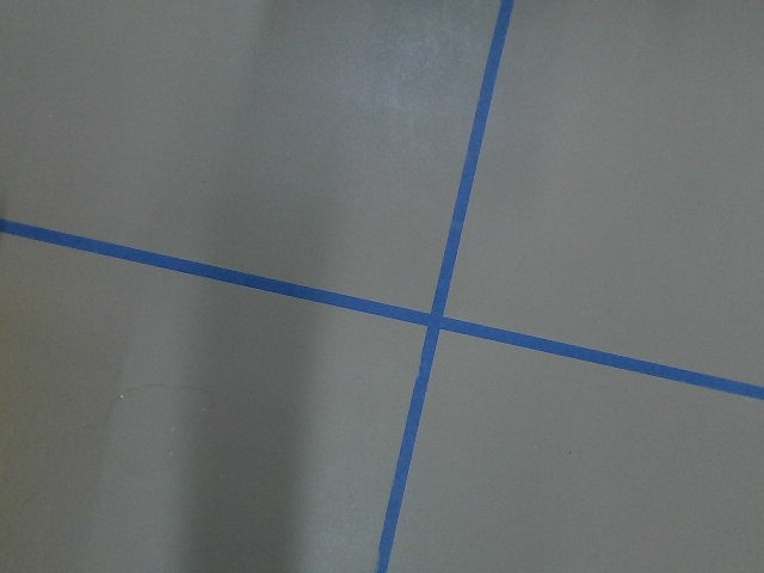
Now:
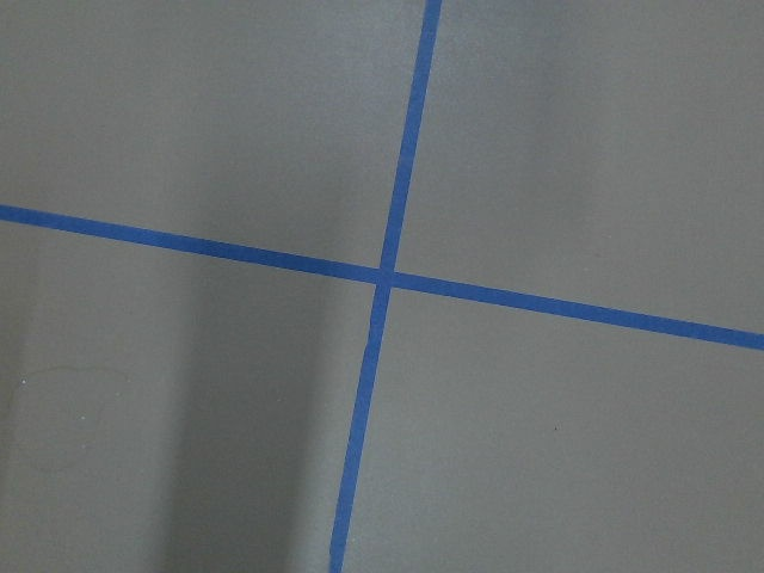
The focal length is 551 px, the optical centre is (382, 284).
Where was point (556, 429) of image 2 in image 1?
[570, 452]
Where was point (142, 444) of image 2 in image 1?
[223, 454]
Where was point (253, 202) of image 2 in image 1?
[328, 252]
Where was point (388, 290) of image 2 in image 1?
[437, 332]
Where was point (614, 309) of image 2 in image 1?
[619, 356]
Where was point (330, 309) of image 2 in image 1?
[388, 345]
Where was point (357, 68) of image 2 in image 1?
[420, 147]
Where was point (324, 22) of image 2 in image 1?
[394, 107]
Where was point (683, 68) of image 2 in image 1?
[681, 163]
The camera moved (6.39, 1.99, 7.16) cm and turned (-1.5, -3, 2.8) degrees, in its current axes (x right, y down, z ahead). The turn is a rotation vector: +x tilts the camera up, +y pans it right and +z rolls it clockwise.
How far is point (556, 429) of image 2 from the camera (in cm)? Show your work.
In image 1: (570, 452)
Lens distortion: small
Without the rotation = (570, 452) rotated by (1.5, 3, -2.8) degrees = (609, 429)
Parallax in x = 609 − 556 = 53 px
Pixels from centre = 609 − 382 = 227 px
Depth = (focal length × move right − pixels from centre × move ahead) ÷ parallax = (551 × 6.39 − 227 × 7.16) ÷ 53 = (3520.89 − 1625.32) ÷ 53 = 1895.57 ÷ 53 = 35.8 cm
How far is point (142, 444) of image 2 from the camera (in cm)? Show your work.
In image 1: (223, 454)
Lens distortion: small
Without the rotation = (223, 454) rotated by (1.5, 3, -2.8) degrees = (263, 443)
Parallax in x = 263 − 142 = 121 px
Pixels from centre = 263 − 382 = -119 px
Depth = (focal length × move right − pixels from centre × move ahead) ÷ parallax = (551 × 6.39 − (-119) × 7.16) ÷ 121 = (3520.89 − (-852.04)) ÷ 121 = 4372.93 ÷ 121 = 36.1 cm
